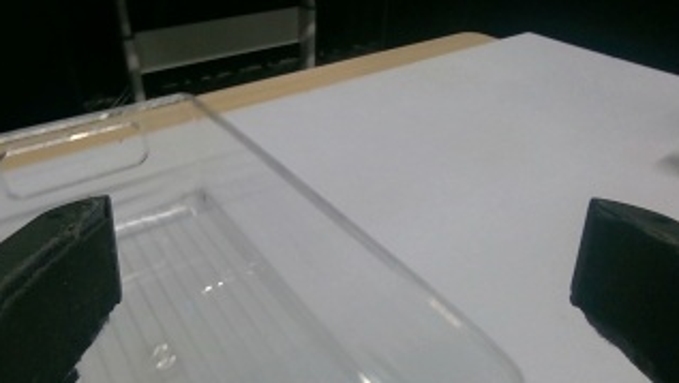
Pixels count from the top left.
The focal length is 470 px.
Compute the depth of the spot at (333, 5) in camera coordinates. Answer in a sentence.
The estimated depth of the spot at (333, 5) from the camera is 82.5 in.

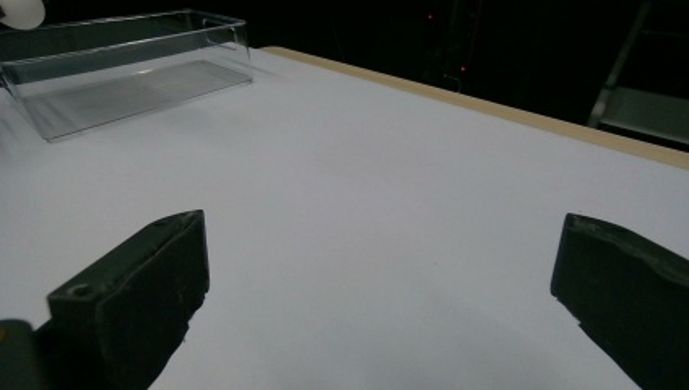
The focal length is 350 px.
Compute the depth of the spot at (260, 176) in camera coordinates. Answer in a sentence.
The estimated depth of the spot at (260, 176) from the camera is 11.9 in.

